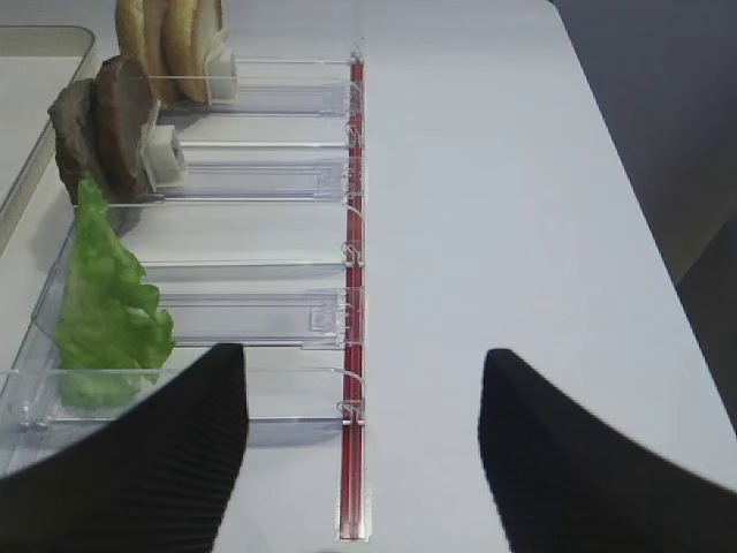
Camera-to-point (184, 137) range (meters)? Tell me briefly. 0.440 m, roughly.
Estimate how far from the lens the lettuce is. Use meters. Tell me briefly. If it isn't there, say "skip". Looks like 0.282 m.
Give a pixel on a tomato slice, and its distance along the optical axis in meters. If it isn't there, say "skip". skip
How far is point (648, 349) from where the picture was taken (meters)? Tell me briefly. Depth: 0.322 m.
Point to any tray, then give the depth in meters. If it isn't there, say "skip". (33, 92), 0.476 m
